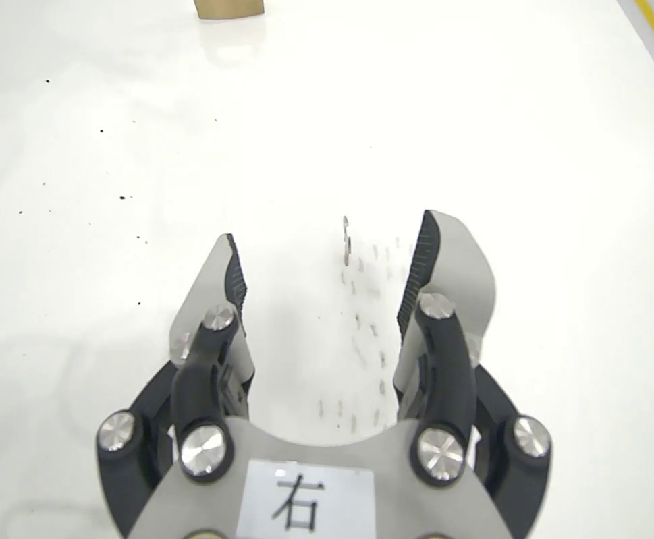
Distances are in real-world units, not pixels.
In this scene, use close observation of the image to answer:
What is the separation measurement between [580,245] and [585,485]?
0.458 feet

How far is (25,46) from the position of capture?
178 millimetres

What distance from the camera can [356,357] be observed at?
0.177 meters

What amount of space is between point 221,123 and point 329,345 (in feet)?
0.480

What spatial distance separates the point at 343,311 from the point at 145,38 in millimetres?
220

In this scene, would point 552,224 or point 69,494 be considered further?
point 552,224

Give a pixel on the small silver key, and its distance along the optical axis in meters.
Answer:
(347, 239), 0.185 meters

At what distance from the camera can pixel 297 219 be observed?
0.184 metres

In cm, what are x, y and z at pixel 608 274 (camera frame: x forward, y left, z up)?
(20.5, -18.0, -0.3)

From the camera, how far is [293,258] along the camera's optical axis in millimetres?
181

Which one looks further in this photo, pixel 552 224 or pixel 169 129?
pixel 552 224

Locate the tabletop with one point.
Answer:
(482, 62)

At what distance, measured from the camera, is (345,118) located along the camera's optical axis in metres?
0.196

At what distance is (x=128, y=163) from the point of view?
0.585 feet

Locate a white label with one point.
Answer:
[308,506]

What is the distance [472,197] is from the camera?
199mm

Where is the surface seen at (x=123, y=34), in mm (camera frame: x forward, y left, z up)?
(186, 137, 157)

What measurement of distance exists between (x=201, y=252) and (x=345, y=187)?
0.091 meters

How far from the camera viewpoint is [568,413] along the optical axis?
0.190 m
